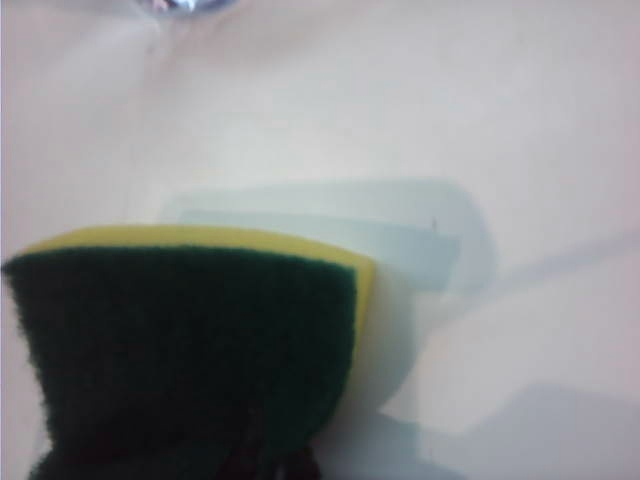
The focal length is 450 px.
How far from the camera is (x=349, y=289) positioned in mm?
109

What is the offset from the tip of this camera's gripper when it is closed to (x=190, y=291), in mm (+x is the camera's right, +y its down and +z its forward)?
(-27, -23, 24)

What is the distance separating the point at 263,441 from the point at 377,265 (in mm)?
45

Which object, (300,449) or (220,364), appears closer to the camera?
(300,449)

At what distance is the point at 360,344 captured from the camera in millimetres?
112

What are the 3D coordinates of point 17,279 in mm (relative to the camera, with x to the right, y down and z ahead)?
(-104, 14, 154)

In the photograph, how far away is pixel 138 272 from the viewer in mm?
129

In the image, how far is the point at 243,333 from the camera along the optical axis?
0.112m

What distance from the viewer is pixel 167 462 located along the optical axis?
0.397 feet

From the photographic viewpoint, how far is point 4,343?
6.72 inches

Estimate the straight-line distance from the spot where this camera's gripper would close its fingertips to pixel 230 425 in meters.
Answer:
0.025

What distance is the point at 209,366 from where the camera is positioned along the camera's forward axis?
0.116m

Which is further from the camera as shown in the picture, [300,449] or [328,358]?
[328,358]

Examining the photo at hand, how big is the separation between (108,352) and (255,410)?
0.048m

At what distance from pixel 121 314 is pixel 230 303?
0.117 feet

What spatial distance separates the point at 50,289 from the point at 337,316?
9.4cm

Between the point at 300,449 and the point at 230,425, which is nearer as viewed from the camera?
the point at 300,449

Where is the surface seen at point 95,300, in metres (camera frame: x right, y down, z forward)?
(-0.066, 0.018, 0.132)

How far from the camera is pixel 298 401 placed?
0.109m

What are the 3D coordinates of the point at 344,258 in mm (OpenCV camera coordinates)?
(5, 5, 110)

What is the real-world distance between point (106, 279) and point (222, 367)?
4.7cm

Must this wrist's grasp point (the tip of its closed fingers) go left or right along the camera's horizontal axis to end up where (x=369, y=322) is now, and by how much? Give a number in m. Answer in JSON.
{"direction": "right", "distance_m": 0.020}

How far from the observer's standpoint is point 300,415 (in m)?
0.109
